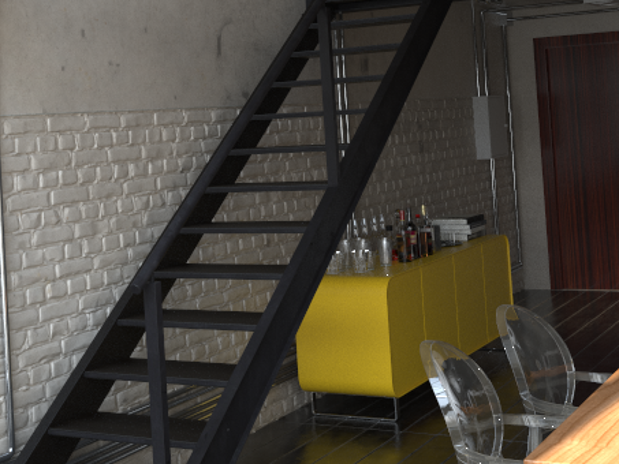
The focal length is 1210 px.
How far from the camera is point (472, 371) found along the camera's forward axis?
390 cm

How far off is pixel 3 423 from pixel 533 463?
2.30 metres

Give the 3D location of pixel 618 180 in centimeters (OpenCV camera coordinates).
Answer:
(264, -46, 1067)

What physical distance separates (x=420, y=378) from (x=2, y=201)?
3.06 m

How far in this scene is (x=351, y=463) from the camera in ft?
19.5

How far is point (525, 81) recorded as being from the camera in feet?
35.6

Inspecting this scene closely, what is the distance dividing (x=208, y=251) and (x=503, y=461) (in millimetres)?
2905

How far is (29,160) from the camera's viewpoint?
489 centimetres

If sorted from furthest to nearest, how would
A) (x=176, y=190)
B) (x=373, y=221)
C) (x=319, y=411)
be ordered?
(x=373, y=221), (x=319, y=411), (x=176, y=190)

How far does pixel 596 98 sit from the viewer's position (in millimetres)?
10654

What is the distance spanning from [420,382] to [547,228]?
14.2 feet

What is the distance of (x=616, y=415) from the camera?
3704mm

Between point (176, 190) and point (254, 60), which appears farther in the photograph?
point (254, 60)

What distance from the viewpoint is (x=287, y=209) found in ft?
22.8

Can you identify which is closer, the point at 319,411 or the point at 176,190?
the point at 176,190

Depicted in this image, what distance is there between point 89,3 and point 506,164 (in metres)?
6.12

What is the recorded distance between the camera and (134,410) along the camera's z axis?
5.53 meters

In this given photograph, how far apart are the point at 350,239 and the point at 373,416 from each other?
1.32 metres

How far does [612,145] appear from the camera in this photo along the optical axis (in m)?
10.7

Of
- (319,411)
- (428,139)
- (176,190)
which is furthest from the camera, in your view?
(428,139)

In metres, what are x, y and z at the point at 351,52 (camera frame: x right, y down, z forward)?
(0.23, -0.95, 6.37)

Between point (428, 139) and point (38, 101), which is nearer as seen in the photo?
point (38, 101)

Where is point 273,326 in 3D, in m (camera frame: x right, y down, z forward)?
(-0.14, 0.37, 4.82)
